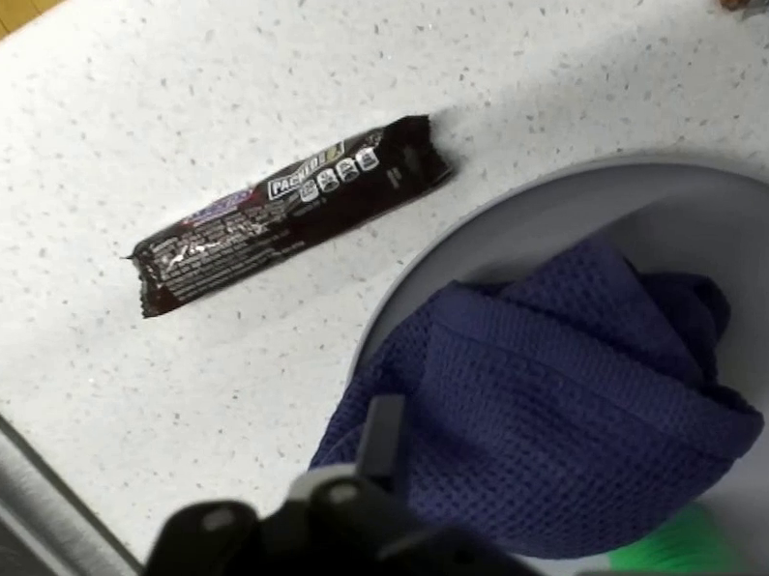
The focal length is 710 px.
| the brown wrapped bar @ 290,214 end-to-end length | 5.2 inches |
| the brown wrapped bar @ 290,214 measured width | 1.3 inches |
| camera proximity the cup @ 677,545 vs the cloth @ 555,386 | The cloth |
